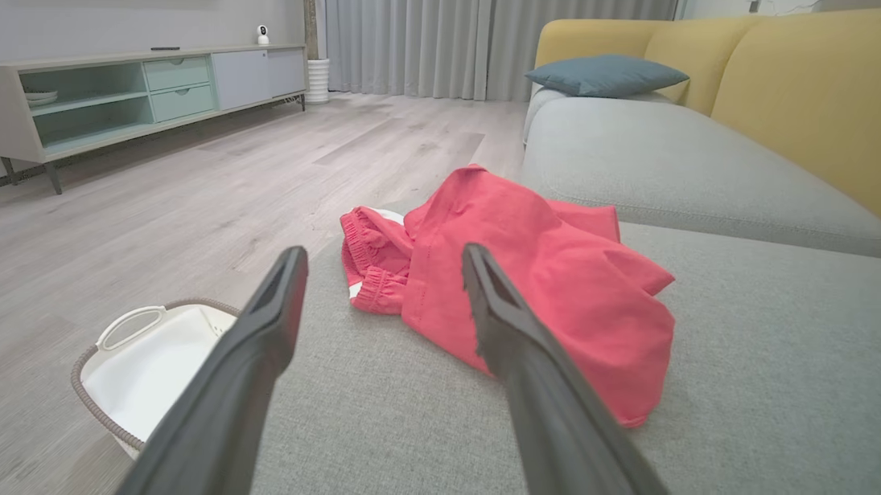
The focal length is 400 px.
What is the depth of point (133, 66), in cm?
179.5
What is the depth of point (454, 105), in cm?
339.0
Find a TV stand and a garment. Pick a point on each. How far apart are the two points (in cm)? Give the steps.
TV stand: at (132, 97), depth ≈ 180.2 cm
Garment: at (552, 279), depth ≈ 27.8 cm
Gap across the image ≈ 142.9 cm
Depth gap = 180.2 - 27.8 = 152.4 cm
Distance = sqrt(gap across the image^2 + depth gap^2) = sqrt(142.9^2 + 152.4^2) = 208.9 cm
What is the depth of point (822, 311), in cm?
30.9
